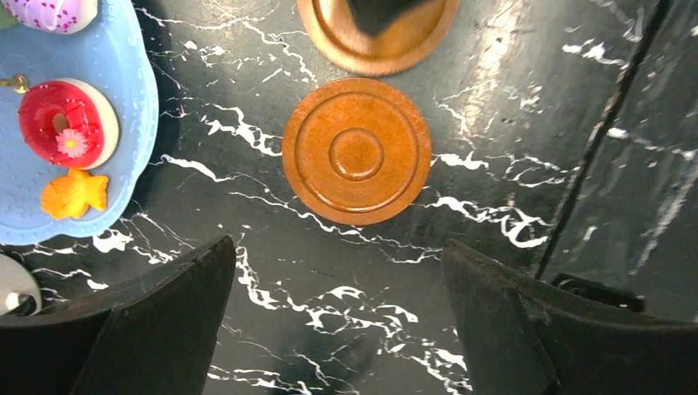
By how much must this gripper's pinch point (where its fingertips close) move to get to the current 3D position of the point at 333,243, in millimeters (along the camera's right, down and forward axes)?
(-5, 18, 147)

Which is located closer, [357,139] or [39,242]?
[357,139]

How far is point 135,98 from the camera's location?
27.3cm

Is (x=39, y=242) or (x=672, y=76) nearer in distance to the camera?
(x=672, y=76)

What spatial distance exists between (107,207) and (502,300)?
310mm

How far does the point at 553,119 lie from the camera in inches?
10.02

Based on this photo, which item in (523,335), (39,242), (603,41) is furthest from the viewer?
(39,242)

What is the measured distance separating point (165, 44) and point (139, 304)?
9.97 inches

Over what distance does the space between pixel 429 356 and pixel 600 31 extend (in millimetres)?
282

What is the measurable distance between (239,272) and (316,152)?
0.424 feet

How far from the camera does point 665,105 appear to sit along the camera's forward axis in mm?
245

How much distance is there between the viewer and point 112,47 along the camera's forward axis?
0.878 ft

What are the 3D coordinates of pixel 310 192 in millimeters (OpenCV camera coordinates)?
(-25, -6, 277)

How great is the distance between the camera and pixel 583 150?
0.258 m

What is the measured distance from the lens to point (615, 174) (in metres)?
0.261

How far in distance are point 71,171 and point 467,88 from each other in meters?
0.316

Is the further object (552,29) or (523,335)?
(552,29)

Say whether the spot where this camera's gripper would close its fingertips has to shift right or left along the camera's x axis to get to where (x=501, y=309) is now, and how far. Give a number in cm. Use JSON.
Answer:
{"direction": "right", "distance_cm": 4.4}

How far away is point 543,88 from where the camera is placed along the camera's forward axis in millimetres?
250

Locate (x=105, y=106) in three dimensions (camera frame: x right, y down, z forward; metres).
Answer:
(-0.179, -0.071, 0.265)

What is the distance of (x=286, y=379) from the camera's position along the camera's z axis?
0.336 metres

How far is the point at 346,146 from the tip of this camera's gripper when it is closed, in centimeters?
13.3

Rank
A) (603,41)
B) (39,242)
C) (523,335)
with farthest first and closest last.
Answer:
(39,242) > (603,41) > (523,335)

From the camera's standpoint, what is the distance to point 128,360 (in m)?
0.076

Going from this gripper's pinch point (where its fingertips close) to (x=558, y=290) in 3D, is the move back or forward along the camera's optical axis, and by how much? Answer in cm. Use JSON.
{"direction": "back", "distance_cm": 5.8}

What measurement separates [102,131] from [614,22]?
0.369 metres

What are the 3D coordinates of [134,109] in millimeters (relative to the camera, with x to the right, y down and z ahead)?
(-163, -71, 276)
